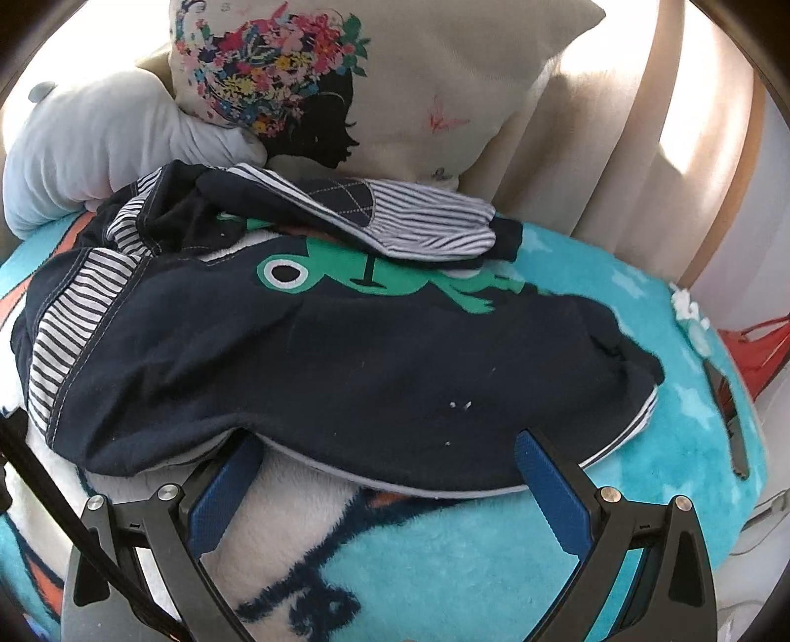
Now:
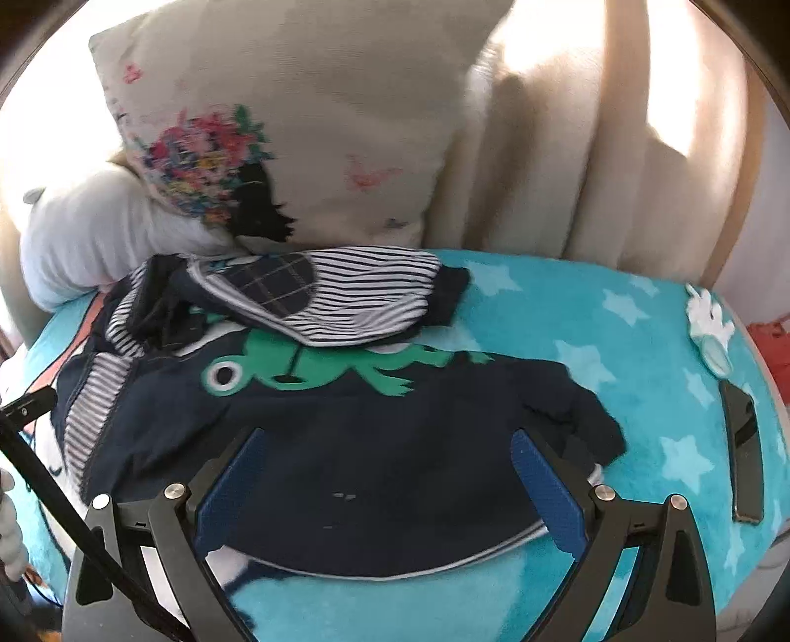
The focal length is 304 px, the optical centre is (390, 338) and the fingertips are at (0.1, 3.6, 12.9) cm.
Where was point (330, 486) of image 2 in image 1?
[426, 391]
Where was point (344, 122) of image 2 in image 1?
[444, 64]
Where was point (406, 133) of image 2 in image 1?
[487, 92]
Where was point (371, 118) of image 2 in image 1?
[466, 69]
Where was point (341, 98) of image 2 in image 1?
[450, 43]
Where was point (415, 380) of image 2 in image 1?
[494, 301]
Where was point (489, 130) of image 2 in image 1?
[534, 115]
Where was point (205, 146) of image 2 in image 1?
[295, 45]
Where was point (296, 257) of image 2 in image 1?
[351, 181]
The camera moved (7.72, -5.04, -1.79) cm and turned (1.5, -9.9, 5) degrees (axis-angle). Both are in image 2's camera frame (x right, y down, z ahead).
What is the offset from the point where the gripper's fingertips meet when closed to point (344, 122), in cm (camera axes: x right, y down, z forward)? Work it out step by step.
In image 1: (444, 64)
Lens distortion: too large to triangulate
Estimated depth: about 16.3 cm
Right of the camera: about -3.0 cm
Down from the camera: about -14.4 cm
From the fingertips = (right, down, depth) - fingertips = (-3.0, -14.4, 16.3) - (0.1, 3.6, 12.9) = (-3.1, -18.0, 3.4) cm
Would the fingertips close on that exact spot? no
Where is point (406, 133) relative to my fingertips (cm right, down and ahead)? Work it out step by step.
In image 1: (487, 92)
Lens distortion: too large to triangulate
Estimated depth: about 18.0 cm
Right of the camera: about 1.1 cm
Down from the camera: about -14.6 cm
From the fingertips = (right, down, depth) - fingertips = (1.1, -14.6, 18.0) - (0.1, 3.6, 12.9) = (1.0, -18.2, 5.1) cm
Would the fingertips close on that exact spot? no
